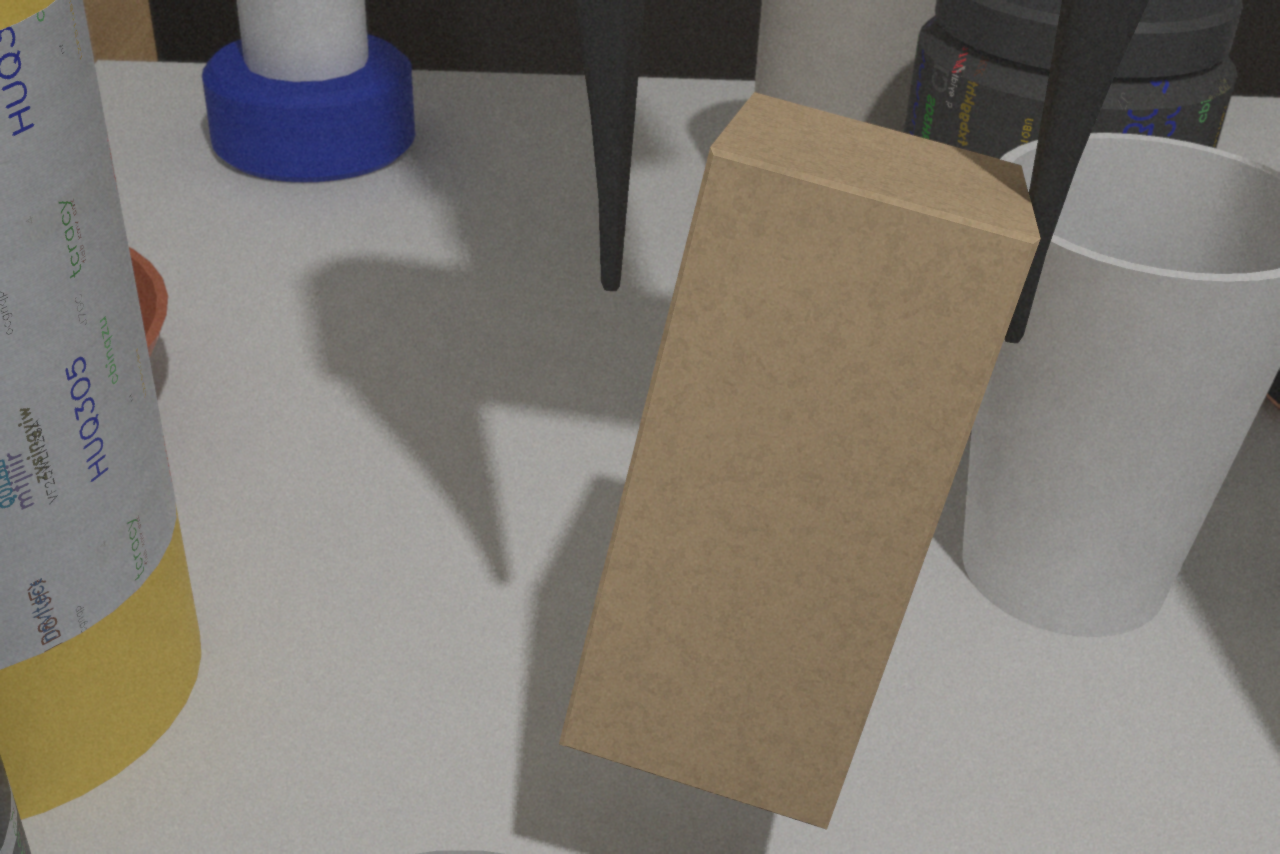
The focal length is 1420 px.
In this image, the depth of the cup located at 1125,383 is roughly 29.3 centimetres.
Seen from the camera, the box located at 796,450 lies at a depth of 21.0 centimetres.
Taking depth into account, the cup located at 1125,383 and the box located at 796,450 are 11.5 centimetres apart.
